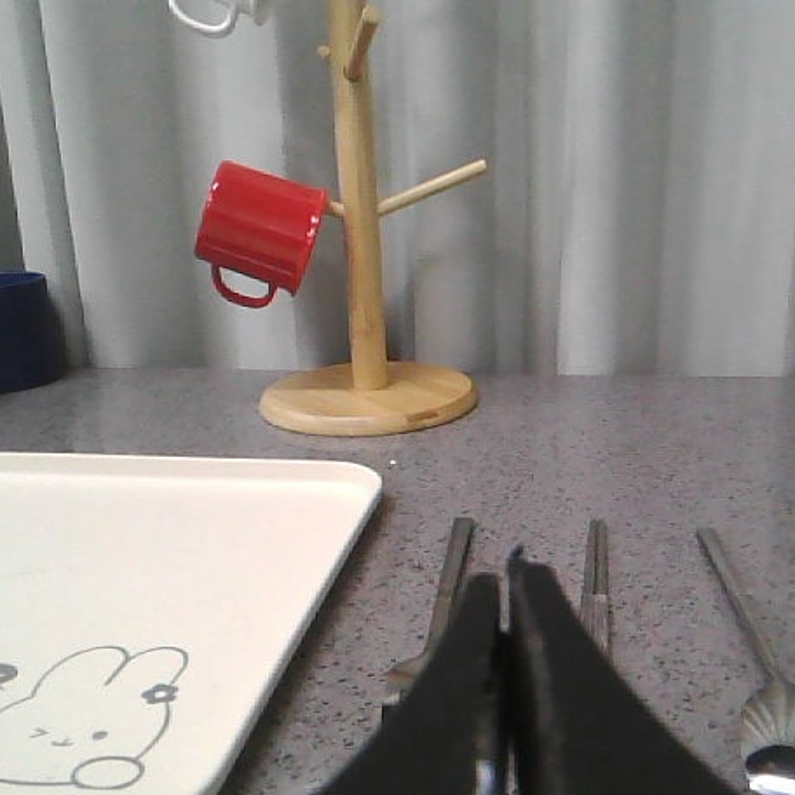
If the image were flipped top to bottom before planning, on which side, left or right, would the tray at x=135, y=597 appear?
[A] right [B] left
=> B
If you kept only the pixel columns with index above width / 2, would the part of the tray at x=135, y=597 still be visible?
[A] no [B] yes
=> A
